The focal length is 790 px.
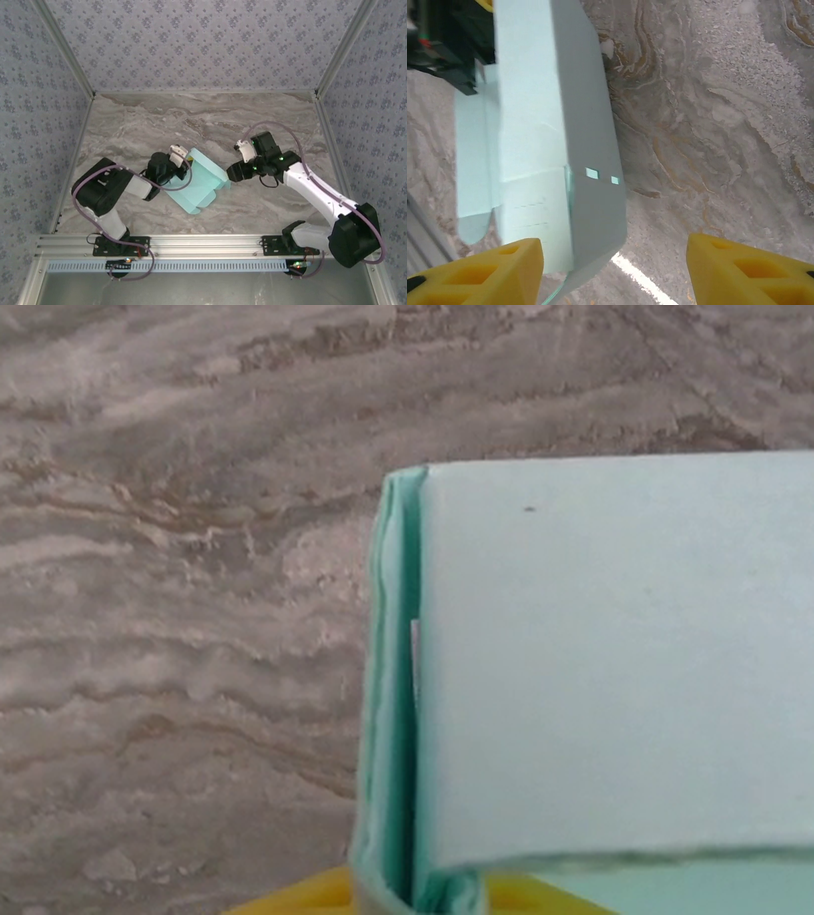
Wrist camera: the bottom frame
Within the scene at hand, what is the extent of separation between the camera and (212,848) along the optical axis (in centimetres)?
16.2

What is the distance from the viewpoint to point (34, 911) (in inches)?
5.98

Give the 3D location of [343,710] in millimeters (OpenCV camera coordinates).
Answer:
(-15, 24, 186)

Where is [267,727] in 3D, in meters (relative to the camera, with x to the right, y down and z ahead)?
(-0.032, 0.028, 0.182)

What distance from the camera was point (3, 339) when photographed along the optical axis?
0.307 m

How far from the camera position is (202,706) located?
187 millimetres

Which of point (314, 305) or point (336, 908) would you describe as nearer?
point (336, 908)

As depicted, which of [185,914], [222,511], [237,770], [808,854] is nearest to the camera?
[808,854]

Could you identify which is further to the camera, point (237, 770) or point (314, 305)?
point (314, 305)

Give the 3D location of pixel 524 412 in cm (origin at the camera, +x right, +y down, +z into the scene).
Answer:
(4.1, -7.0, 27.5)

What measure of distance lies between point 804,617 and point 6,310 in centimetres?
35.9

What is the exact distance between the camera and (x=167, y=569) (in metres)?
0.218

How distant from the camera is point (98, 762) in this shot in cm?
17.5

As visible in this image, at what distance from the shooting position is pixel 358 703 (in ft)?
0.615

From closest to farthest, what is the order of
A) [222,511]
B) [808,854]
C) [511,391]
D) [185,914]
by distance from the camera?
[808,854], [185,914], [222,511], [511,391]

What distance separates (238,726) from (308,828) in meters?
0.032

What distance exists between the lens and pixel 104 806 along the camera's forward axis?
168mm

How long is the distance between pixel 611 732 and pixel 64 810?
0.153 meters

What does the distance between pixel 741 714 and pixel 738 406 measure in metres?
0.267

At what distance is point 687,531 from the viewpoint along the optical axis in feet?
0.183

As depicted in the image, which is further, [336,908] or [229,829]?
[229,829]

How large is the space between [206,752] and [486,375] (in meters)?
0.181
